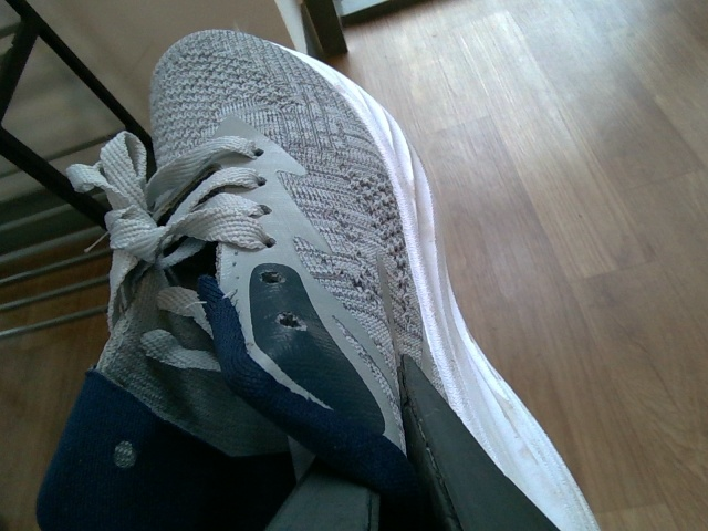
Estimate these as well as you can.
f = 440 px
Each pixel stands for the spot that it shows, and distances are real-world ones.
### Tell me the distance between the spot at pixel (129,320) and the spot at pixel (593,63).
around 86.4 centimeters

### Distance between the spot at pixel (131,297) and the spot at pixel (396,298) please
around 6.3 centimeters

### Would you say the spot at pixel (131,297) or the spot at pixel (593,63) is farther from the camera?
the spot at pixel (593,63)

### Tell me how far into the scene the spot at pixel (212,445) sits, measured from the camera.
around 10.2 centimeters

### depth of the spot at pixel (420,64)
around 83.6 centimeters

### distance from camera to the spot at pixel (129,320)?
around 9.7 centimeters

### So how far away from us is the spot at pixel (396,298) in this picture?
around 11.4 centimeters

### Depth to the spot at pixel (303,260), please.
around 9.3 centimeters

